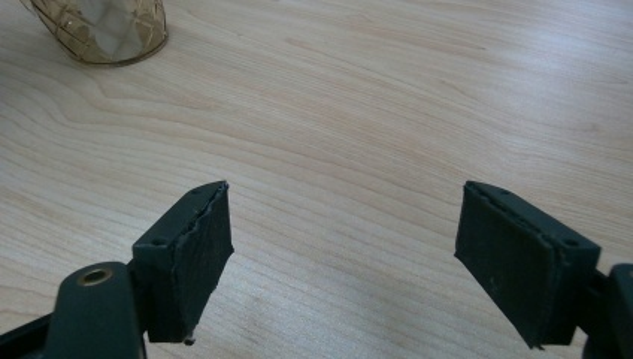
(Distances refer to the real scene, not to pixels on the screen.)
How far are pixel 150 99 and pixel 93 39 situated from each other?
0.194 feet

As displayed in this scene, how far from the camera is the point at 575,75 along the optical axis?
232mm

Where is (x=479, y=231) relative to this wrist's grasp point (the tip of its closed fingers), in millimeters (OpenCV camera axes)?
(35, 7, -26)

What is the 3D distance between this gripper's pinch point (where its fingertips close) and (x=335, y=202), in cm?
4.7

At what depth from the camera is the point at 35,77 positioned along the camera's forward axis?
205 millimetres

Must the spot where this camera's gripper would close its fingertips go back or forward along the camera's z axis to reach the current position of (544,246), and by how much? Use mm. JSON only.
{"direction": "back", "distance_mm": 47}

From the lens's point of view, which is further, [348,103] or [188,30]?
[188,30]

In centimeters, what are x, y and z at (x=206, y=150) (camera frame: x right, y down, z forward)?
(-5.9, -1.6, 17.5)

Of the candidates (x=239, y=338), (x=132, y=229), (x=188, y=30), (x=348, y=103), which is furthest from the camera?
(x=188, y=30)

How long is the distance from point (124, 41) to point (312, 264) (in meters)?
0.19

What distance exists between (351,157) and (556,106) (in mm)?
146

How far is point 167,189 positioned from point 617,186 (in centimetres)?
23.4

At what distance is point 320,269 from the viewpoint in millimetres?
138

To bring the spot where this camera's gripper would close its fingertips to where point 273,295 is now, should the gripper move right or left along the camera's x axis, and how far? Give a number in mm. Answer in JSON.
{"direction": "left", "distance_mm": 26}

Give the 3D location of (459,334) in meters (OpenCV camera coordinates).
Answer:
(0.055, 0.060, 0.125)

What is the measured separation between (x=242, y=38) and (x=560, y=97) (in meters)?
0.23

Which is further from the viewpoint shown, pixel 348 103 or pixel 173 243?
pixel 348 103

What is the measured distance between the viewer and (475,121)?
0.20 meters

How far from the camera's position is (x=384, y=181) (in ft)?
0.55

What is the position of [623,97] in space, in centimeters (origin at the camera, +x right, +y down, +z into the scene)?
(20.8, -5.5, 21.8)

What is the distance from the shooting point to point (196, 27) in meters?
0.25

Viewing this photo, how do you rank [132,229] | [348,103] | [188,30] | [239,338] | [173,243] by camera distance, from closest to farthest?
[173,243]
[239,338]
[132,229]
[348,103]
[188,30]

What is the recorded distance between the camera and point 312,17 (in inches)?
10.41

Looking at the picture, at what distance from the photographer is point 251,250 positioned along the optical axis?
0.466 ft

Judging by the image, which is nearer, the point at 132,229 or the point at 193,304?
the point at 193,304

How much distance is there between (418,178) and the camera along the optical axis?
17.0 centimetres

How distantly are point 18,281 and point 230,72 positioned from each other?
0.15 meters
